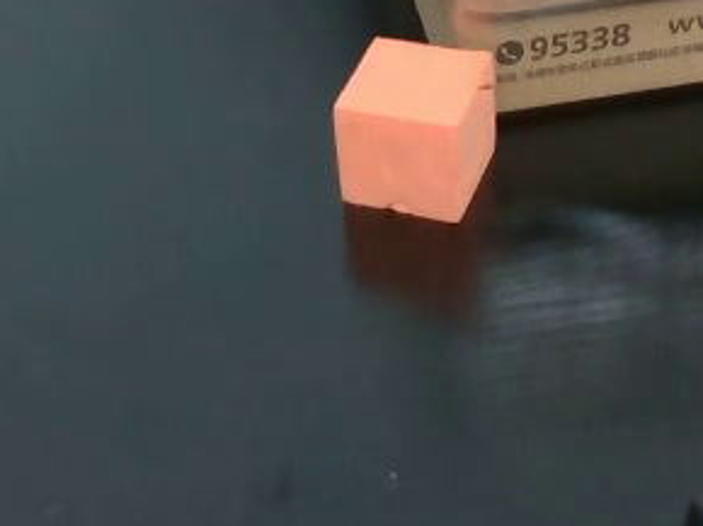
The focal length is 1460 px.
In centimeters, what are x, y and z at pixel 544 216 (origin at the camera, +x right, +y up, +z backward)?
(5.5, 1.3, -42.7)

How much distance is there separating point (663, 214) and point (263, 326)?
118mm

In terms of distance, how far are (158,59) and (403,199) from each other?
12.0 centimetres

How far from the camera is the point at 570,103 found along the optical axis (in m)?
0.465

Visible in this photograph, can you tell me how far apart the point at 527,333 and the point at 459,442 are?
0.042 metres

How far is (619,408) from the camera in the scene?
372 millimetres

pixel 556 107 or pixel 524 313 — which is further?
pixel 556 107

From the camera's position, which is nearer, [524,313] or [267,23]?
[524,313]

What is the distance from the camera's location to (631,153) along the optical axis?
1.457 ft

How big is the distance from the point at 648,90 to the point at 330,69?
102 millimetres

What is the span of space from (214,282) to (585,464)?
0.118 m

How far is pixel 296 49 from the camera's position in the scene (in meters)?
0.499

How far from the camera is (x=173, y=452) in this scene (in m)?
0.370

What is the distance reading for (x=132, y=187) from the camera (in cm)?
45.0

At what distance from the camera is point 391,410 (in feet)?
1.232

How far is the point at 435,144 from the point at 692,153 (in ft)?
0.265

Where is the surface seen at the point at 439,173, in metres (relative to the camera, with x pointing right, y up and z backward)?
(0.025, 0.026, -0.420)

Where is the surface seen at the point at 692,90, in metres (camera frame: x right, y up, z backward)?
(0.105, 0.053, -0.464)

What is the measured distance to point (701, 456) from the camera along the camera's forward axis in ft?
1.178

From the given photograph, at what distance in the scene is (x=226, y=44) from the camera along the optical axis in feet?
1.656
